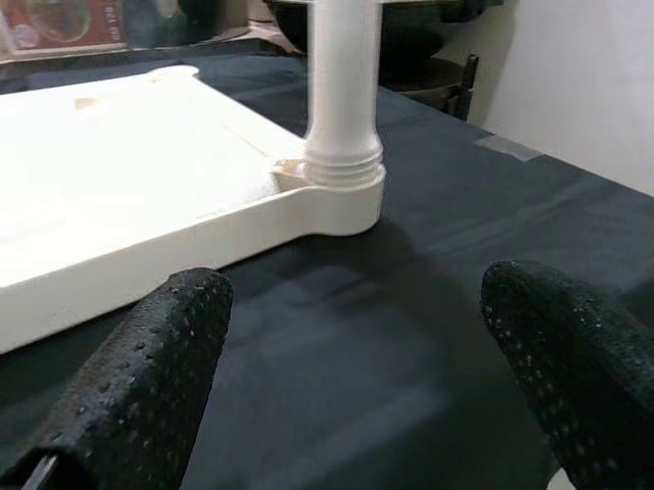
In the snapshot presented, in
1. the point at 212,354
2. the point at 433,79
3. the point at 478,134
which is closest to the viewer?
the point at 212,354

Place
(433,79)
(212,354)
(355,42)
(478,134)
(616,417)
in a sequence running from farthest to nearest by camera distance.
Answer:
(433,79) → (478,134) → (355,42) → (212,354) → (616,417)

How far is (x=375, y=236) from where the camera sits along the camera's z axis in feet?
1.013

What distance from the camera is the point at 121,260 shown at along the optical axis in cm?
22.1

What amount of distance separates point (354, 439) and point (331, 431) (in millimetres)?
11

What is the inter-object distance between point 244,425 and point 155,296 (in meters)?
0.128

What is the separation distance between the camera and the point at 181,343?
0.071 m

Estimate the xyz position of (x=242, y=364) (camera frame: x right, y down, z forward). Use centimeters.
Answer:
(-4.5, 6.1, 21.0)

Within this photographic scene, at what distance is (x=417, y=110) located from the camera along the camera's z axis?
1.877 feet

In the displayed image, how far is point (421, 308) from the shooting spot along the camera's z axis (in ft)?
0.810

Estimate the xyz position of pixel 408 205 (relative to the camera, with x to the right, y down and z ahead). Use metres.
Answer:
(0.064, -0.032, 0.345)

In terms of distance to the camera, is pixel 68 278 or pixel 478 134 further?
pixel 478 134

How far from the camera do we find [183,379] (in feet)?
0.234

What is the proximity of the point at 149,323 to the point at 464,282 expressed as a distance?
0.228 metres

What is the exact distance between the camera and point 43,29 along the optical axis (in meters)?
0.746

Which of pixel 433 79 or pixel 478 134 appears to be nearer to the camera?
pixel 478 134

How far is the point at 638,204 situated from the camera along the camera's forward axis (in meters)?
0.348

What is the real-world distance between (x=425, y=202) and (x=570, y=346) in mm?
286

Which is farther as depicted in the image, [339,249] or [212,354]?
[339,249]

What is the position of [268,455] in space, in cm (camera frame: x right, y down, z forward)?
(-2.6, 8.9, 17.4)

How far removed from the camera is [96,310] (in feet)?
0.743

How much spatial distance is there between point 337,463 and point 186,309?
0.433ft

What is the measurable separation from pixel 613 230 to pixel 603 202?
45 millimetres
